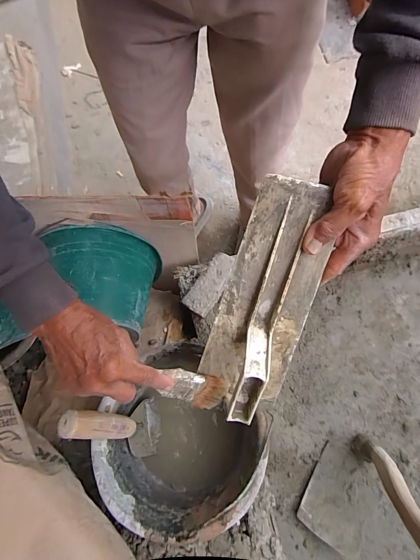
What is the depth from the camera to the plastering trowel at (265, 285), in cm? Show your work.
Edge pixels: (312, 183), (228, 422)
Physical size across the line of sight ≈ 28.0 cm
Size in the image = √((312 − 228)² + (422 − 183)²) = 253 px
Focal length ≈ 310 px
Distance = focal length × physical size / size in the image = 310 × 28.0 / 253 = 34.3 cm
